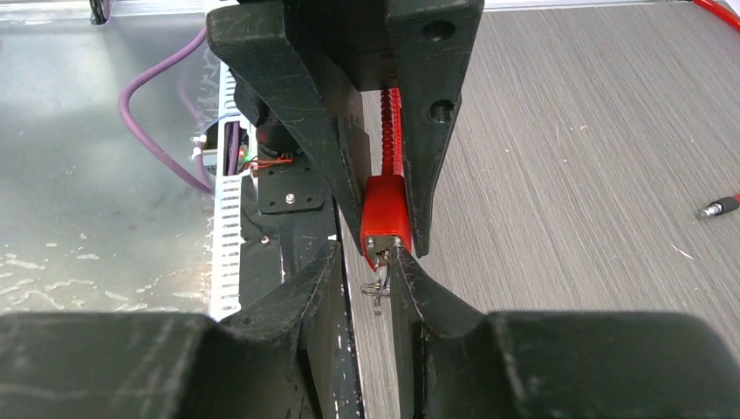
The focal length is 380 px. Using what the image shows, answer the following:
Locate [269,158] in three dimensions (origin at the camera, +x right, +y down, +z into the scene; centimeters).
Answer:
(-11.8, -6.0, 43.3)

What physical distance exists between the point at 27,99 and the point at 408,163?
561 mm

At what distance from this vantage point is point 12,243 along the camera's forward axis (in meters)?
0.376

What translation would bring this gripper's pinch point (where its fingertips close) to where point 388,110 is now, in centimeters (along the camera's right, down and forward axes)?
(1.1, -6.4, 2.8)

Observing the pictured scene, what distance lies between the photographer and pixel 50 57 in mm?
499

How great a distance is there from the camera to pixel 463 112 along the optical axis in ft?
1.627

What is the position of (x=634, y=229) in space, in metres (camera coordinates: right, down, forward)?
(0.301, 0.021, 0.428)

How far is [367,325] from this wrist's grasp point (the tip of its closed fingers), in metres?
0.232

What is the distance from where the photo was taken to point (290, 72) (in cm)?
10.5

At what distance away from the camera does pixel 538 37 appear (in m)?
0.575

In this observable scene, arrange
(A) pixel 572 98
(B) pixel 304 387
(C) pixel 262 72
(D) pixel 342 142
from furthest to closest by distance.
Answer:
(A) pixel 572 98, (D) pixel 342 142, (C) pixel 262 72, (B) pixel 304 387

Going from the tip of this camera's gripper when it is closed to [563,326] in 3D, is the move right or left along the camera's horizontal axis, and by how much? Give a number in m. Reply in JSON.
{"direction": "right", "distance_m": 0.021}

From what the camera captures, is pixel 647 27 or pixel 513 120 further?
pixel 647 27

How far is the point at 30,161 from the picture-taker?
422 millimetres

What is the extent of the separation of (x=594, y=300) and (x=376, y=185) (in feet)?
1.110

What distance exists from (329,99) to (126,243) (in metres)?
0.357

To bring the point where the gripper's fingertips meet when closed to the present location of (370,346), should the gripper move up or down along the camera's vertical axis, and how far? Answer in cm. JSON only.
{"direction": "down", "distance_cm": 11.0}

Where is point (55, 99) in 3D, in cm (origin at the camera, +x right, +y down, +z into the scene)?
(-39.5, -13.8, 46.6)

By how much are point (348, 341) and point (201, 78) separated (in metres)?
0.387

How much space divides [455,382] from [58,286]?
44.0 cm

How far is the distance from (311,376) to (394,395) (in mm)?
286

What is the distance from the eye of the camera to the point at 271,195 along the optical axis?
41.4 centimetres

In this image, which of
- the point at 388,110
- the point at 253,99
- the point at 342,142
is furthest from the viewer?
the point at 253,99

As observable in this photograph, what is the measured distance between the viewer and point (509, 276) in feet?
1.288

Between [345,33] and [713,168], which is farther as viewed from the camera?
[713,168]

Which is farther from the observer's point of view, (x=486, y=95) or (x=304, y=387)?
(x=486, y=95)

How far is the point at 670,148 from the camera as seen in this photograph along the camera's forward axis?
487 millimetres
